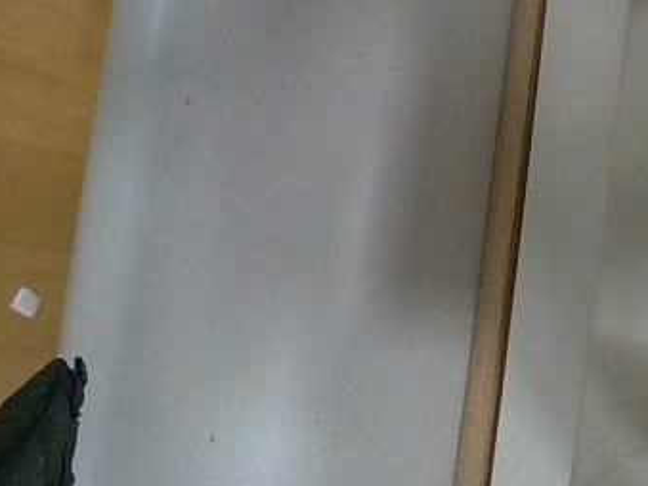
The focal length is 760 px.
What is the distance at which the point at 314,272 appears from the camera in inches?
10.20

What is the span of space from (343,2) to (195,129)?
0.074m

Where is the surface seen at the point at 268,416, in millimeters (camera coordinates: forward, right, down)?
(251, -18, 56)

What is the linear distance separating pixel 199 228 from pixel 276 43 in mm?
66

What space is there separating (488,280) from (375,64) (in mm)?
100

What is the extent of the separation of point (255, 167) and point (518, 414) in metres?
0.140

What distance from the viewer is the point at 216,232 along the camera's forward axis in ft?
0.770

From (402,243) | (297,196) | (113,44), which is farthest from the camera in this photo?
(402,243)

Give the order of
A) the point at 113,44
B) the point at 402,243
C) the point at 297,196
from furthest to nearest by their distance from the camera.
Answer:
the point at 402,243 > the point at 297,196 > the point at 113,44

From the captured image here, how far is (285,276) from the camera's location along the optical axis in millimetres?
252

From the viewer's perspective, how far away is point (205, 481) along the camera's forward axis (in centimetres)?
23.7

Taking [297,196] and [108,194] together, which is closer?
[108,194]

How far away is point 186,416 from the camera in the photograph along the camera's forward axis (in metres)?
0.232

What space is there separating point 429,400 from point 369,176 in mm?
90

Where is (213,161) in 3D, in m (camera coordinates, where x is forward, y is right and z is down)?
(0.233, -0.034, -0.025)

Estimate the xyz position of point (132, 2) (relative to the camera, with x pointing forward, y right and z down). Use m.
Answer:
(0.213, -0.055, -0.069)

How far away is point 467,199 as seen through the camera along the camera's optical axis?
0.307 metres

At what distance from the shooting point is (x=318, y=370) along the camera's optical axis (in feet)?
0.860

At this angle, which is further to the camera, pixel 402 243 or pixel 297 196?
pixel 402 243

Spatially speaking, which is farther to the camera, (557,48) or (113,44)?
(557,48)

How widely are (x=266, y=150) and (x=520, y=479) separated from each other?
15.5 centimetres

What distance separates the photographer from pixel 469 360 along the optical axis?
1.023ft

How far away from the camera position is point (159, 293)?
22.4 centimetres
